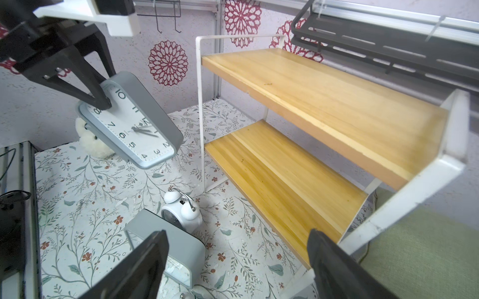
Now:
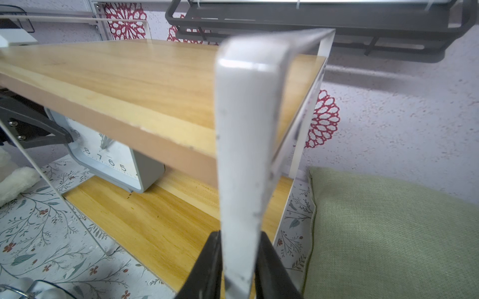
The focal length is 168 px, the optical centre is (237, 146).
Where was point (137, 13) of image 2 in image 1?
[253, 8]
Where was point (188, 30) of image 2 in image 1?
[304, 38]
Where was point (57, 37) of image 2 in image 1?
[190, 21]
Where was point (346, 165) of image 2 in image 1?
hidden
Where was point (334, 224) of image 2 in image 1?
[395, 241]
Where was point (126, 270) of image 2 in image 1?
[217, 208]
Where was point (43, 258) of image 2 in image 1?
[168, 179]
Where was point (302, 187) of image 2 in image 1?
[363, 202]
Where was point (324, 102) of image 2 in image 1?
hidden
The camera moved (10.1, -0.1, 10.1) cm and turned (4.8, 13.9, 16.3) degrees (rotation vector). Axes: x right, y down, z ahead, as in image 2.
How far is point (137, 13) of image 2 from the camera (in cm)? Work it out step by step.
Same point in image 1: (253, 8)
Lens distortion: small, but non-square pixels can throw off triangulation
Depth by eye ~ 53.7 cm
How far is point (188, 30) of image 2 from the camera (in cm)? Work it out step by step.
Same point in image 1: (304, 38)
Lens distortion: small, but non-square pixels can throw off triangulation
Depth by eye ~ 37.7 cm
